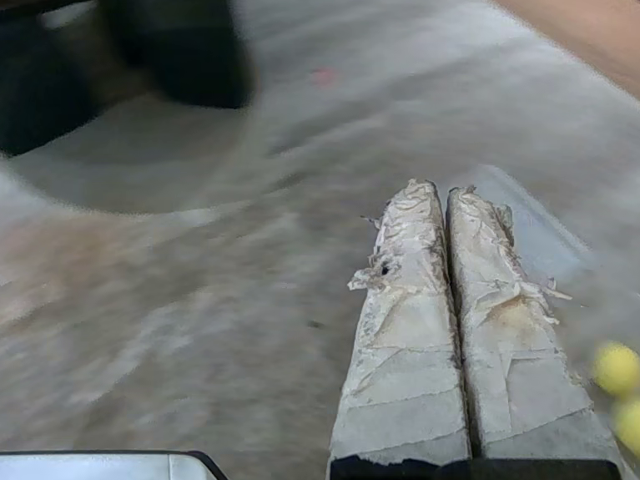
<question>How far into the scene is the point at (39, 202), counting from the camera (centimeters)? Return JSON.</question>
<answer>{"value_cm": 115.7}</answer>
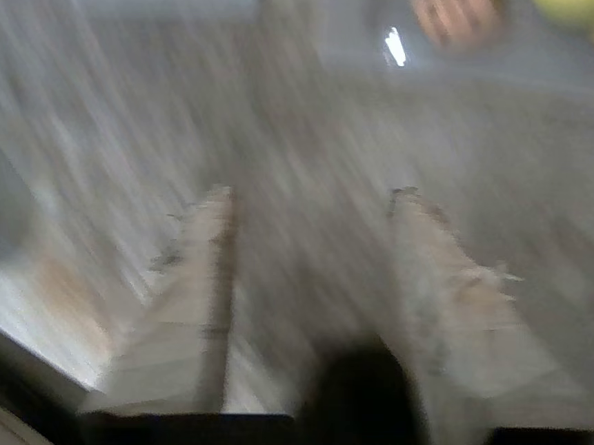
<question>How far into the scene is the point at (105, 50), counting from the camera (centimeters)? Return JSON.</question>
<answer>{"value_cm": 58.3}</answer>
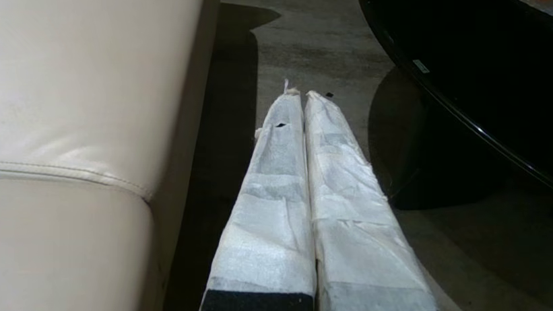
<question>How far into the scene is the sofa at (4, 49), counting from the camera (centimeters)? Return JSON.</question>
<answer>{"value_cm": 45.7}</answer>
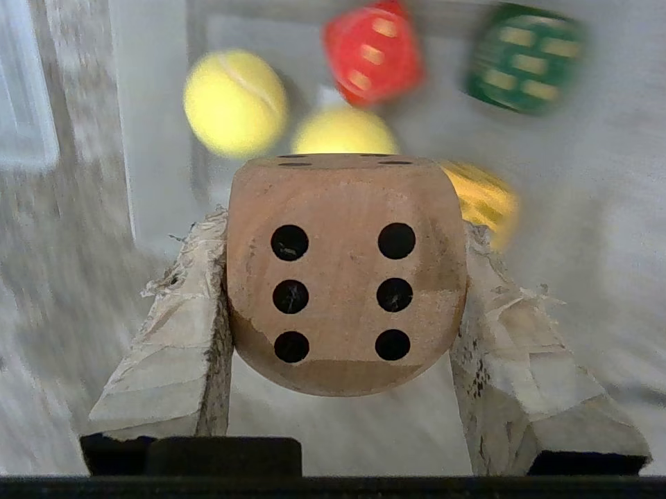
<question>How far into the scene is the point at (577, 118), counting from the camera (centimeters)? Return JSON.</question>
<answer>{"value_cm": 31.1}</answer>
